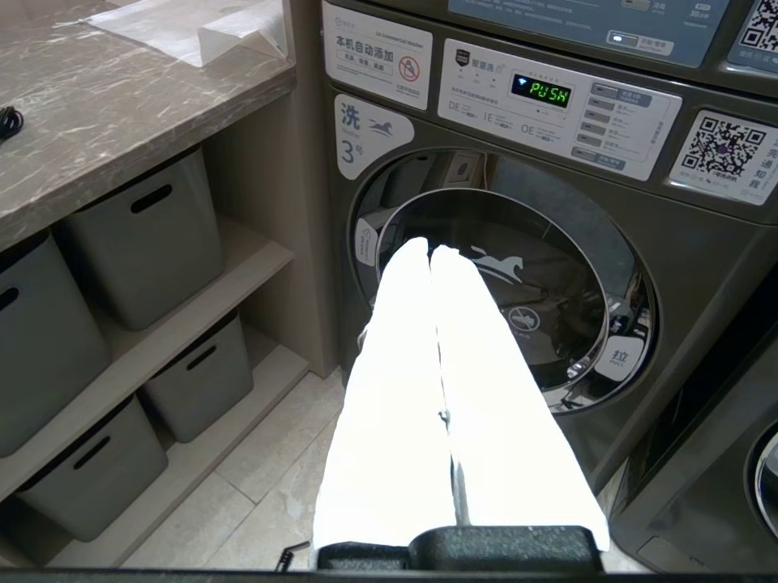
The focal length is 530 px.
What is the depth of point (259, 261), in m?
1.13
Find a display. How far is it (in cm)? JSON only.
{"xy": [529, 87], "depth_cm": 62.2}
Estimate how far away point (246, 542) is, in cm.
116.7
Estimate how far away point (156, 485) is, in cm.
119.9
